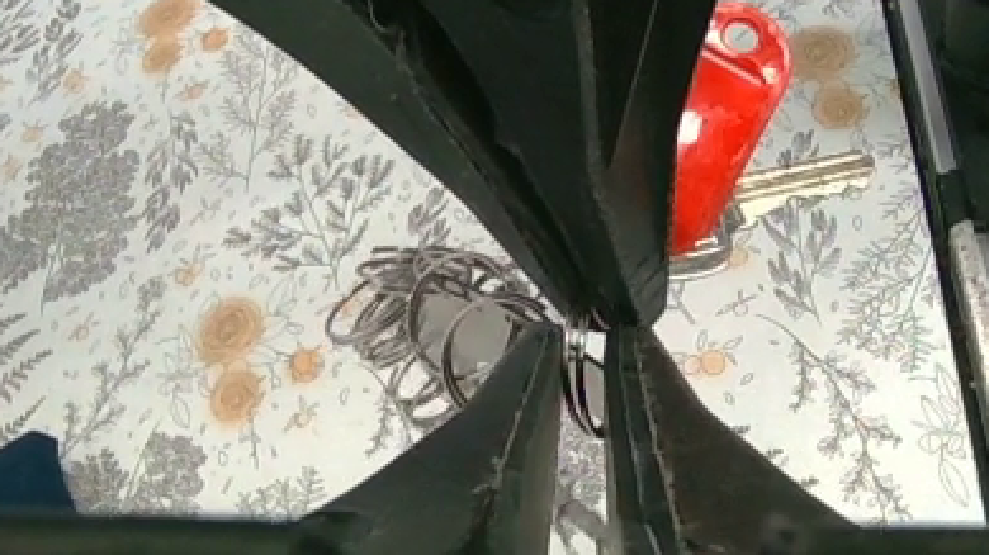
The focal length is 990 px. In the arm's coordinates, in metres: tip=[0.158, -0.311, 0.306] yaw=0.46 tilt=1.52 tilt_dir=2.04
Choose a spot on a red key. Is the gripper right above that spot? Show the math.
Red key: pixel (723, 122)
Where the gripper would land: (577, 346)
Gap right in the picture ≈ 0.026 m
Gap up in the picture ≈ 0.034 m
Picture right, in the arm's axes = (cos(yaw), sin(yaw)) = (cos(0.46), sin(0.46)) = (0.896, 0.444)
Picture up, in the arm's axes = (-sin(yaw), cos(yaw)) = (-0.444, 0.896)
Move = gap right * picture right + gap up * picture up = 0.026 * (0.896, 0.444) + 0.034 * (-0.444, 0.896) = (0.008, 0.042) m
Target = tip + move = (0.158, -0.311) + (0.008, 0.042) = (0.166, -0.269) m
Length of the move = sqrt(0.008^2 + 0.042^2) = 0.043 m
Lined up (within 0.02 m)? 0.043 >= 0.02, so no
